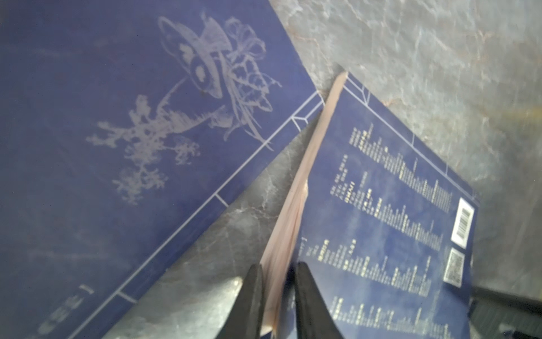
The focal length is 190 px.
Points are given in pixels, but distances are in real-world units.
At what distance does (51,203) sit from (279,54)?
9.8 centimetres

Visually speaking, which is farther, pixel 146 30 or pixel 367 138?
pixel 367 138

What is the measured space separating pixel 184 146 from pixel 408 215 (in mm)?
141

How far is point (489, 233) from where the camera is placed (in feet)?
0.682

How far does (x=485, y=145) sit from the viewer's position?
0.186 metres

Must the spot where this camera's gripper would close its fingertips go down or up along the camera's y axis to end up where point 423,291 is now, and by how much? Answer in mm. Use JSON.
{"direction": "down", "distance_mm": 32}

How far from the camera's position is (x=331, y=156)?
0.332 ft

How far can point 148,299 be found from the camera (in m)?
0.085

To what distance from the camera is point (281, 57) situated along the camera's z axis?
8.8 cm

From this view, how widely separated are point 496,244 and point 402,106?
21.9 centimetres

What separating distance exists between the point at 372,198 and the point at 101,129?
0.130m

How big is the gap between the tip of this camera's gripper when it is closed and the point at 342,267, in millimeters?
39

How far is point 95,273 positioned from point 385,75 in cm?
17.7

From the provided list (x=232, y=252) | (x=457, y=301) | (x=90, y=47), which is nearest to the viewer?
(x=90, y=47)

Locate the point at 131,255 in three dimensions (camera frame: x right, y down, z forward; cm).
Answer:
(-5.5, 3.2, 7.3)

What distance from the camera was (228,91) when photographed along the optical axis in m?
0.080

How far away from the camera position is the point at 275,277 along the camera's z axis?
8.3 cm

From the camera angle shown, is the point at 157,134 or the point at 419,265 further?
the point at 419,265

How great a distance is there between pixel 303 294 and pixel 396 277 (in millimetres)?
92

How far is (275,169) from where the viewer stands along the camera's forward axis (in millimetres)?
103

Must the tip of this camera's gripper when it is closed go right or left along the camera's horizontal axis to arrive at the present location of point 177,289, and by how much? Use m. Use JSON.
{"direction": "left", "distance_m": 0.045}

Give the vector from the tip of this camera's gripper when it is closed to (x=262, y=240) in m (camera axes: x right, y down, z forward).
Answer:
(-0.005, -0.014, 0.010)

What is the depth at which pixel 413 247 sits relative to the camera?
13.0 centimetres

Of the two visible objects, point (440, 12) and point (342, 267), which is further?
point (440, 12)

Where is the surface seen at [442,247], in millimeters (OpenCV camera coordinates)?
(129, 58, 146)

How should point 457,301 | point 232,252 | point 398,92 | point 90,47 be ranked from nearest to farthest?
point 90,47 → point 232,252 → point 398,92 → point 457,301

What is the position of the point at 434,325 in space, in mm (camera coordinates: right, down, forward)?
(119, 110, 141)
